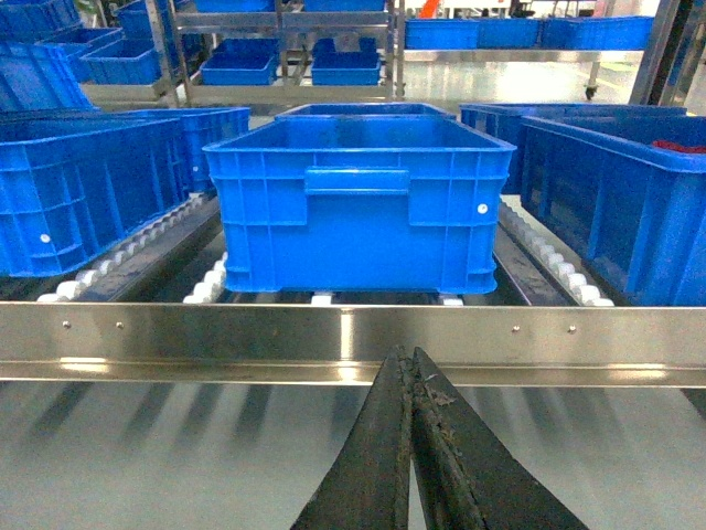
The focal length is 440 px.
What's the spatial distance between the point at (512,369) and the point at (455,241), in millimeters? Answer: Roughly 146 mm in a straight line.
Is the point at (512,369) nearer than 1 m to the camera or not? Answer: yes
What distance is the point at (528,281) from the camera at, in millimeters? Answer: Looks like 526 mm.
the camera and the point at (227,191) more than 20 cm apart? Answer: yes
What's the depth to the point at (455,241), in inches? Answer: The camera is 19.0 in from the point at (455,241).
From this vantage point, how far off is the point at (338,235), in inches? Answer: 19.0 in, roughly.
